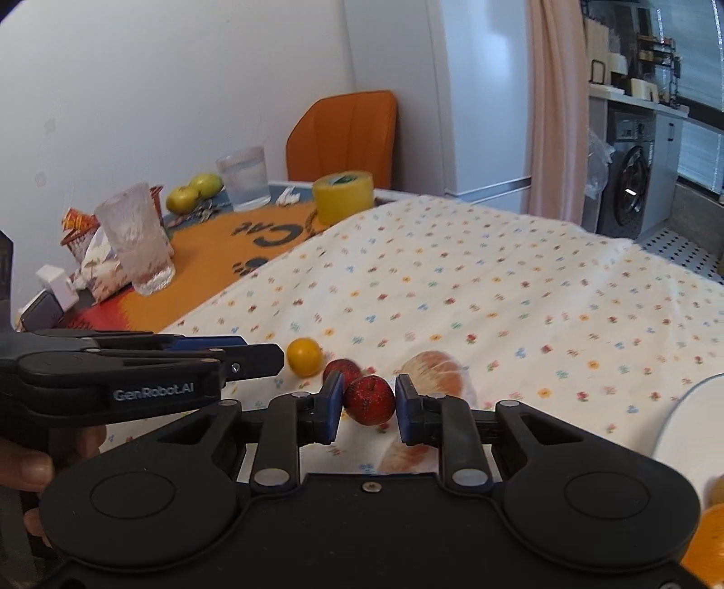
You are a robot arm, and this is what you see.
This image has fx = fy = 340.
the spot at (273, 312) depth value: 273 mm.
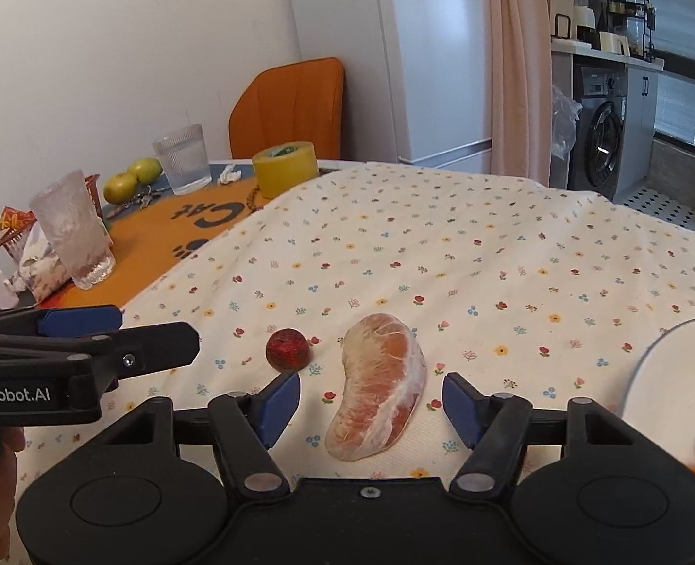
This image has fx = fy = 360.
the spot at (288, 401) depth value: 121 mm.
